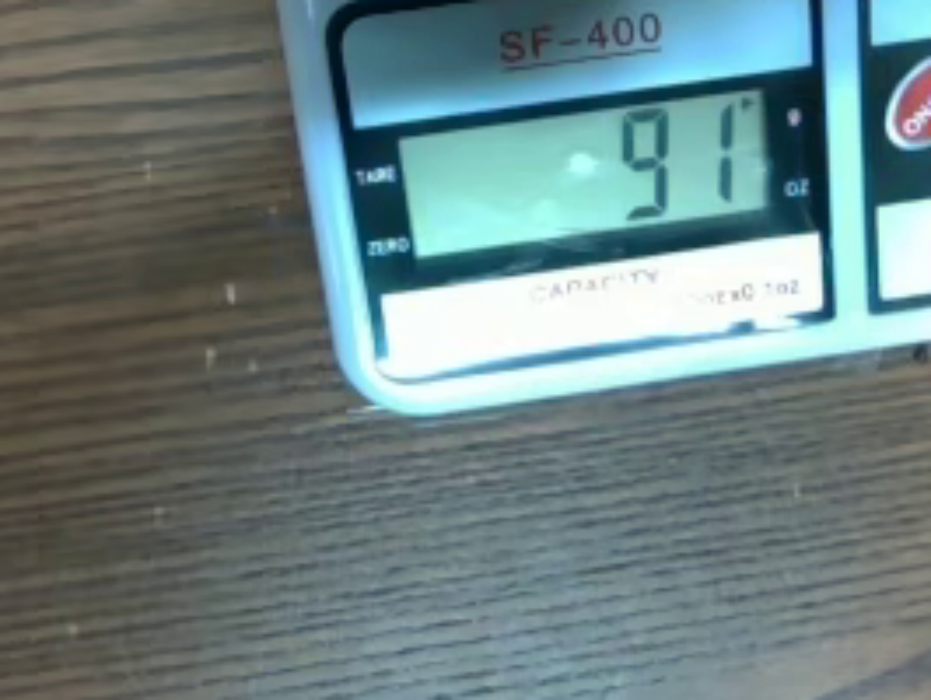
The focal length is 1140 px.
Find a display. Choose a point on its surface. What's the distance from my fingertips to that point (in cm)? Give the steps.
Where the fingertips would meet: at (477, 592), depth ≈ 9.5 cm
Display: at (638, 166), depth ≈ 16.2 cm
Ahead = object depth - fingertip depth = 16.2 - 9.5 = 6.7 cm
Right of the fingertips ≈ 2.2 cm
Down from the fingertips ≈ -3.7 cm
Total distance = sqrt(ahead^2 + right^2 + down^2) = sqrt(6.7^2 + 2.2^2 + (-3.7)^2) = 8.0 cm
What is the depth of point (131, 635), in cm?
18.6
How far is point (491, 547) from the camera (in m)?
0.19
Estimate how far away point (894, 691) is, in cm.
19.7
